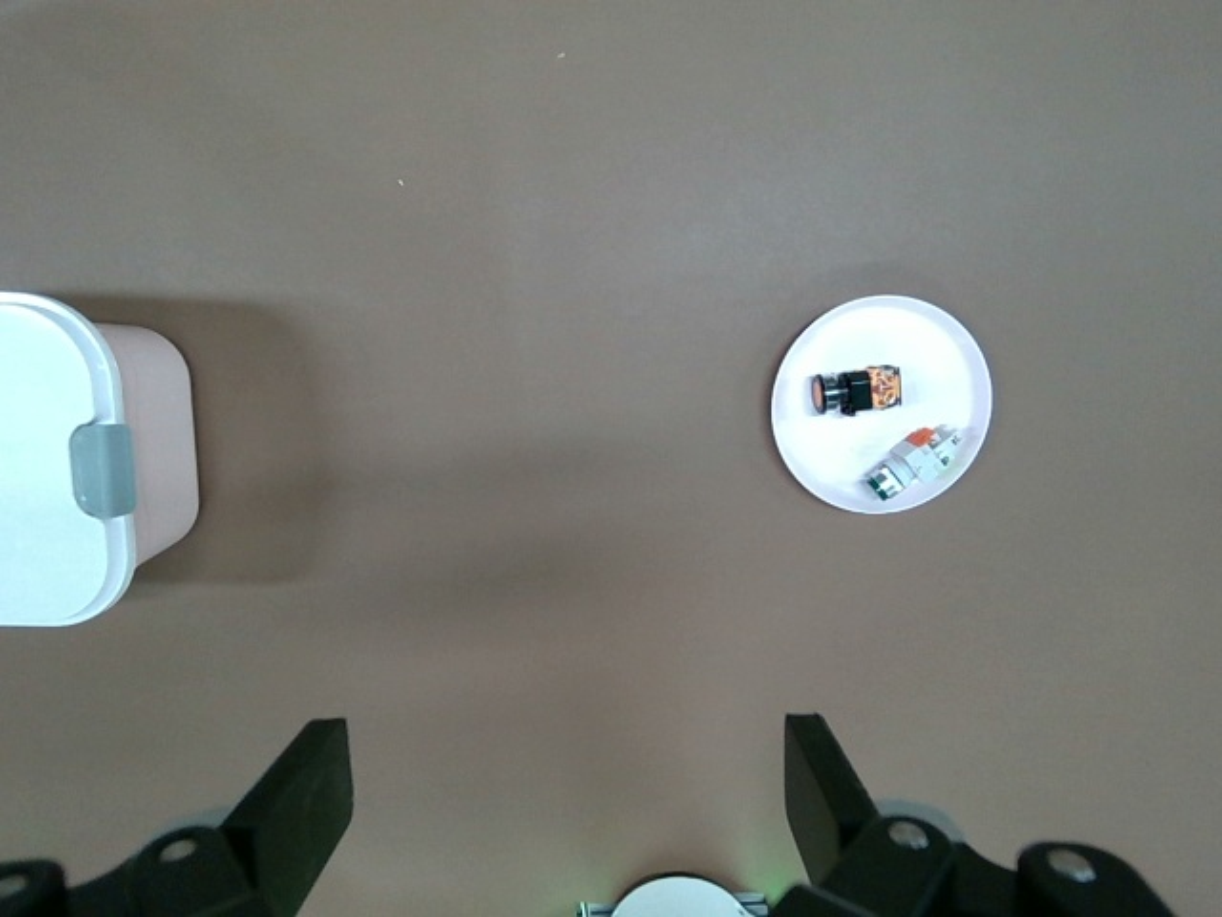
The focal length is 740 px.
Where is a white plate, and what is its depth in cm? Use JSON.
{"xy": [829, 449], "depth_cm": 64.0}
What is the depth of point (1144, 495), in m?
0.643
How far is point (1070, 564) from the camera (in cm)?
65.6
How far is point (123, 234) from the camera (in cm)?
63.3
